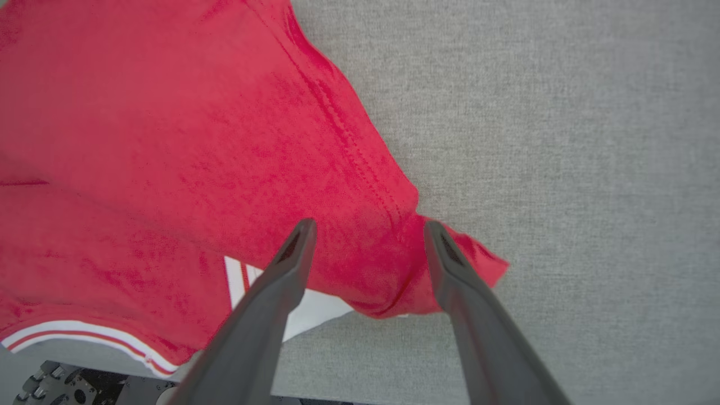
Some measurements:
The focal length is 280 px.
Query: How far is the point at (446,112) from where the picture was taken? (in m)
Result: approximately 0.140 m
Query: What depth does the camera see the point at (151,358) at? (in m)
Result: approximately 0.167 m
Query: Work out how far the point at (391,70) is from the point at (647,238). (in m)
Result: approximately 0.155 m
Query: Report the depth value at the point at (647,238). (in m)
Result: approximately 0.133 m
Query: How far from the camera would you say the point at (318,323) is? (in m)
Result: approximately 0.154 m
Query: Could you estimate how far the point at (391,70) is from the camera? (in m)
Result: approximately 0.141 m
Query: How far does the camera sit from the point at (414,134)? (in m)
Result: approximately 0.142 m
